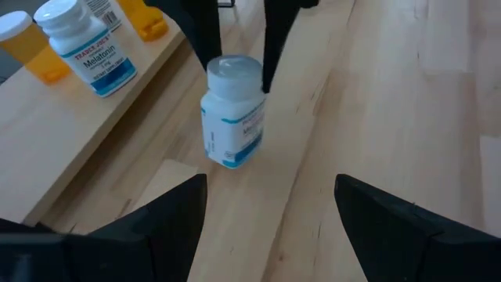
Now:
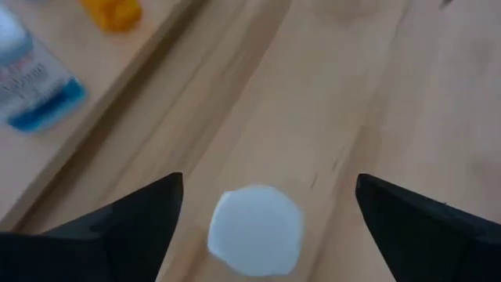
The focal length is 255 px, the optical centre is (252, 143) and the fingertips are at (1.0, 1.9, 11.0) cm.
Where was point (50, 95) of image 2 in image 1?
[116, 64]
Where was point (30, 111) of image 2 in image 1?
[105, 75]
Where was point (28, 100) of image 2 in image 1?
[105, 68]
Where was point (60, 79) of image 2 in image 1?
[121, 57]
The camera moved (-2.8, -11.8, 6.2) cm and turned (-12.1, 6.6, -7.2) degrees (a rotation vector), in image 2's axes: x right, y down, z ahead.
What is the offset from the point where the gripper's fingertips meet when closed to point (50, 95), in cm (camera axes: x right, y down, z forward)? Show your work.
Match in image 1: (116, 64)
Lens distortion: small
Without the rotation = (116, 64) rotated by (12.1, -6.6, 7.2) degrees = (75, -32)
Parallax in y = -32 - 95 = -127 px
Pixels from centre = -32 - 143 = -175 px
Depth = (focal length * move down - pixels from centre * move ahead) / parallax = (255 * (-11.8) - (-175) * 6.2) / (-127) = (-3009 - (-1085)) / (-127) = -1924 / (-127) = 15.1 cm
Right of the camera ≈ -12.1 cm
Down from the camera ≈ -2.9 cm
Offset = (right, down, depth) - fingertips = (-12.1, -2.9, 15.1) - (1.0, 1.9, 11.0) = (-13.1, -4.8, 4.1) cm
Would the fingertips close on that exact spot? no
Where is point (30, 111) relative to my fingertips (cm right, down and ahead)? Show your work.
Match in image 1: (105, 75)
Lens distortion: small
Without the rotation = (105, 75) rotated by (12.1, -6.6, 7.2) degrees = (61, -20)
Parallax in y = -20 - 111 = -131 px
Pixels from centre = -20 - 143 = -163 px
Depth = (focal length * move down - pixels from centre * move ahead) / parallax = (255 * (-11.8) - (-163) * 6.2) / (-131) = (-3009 - (-1010.6)) / (-131) = -1998.4 / (-131) = 15.3 cm
Right of the camera ≈ -13.5 cm
Down from the camera ≈ -2.0 cm
Offset = (right, down, depth) - fingertips = (-13.5, -2.0, 15.3) - (1.0, 1.9, 11.0) = (-14.5, -3.9, 4.3) cm
Would the fingertips close on that exact spot? no
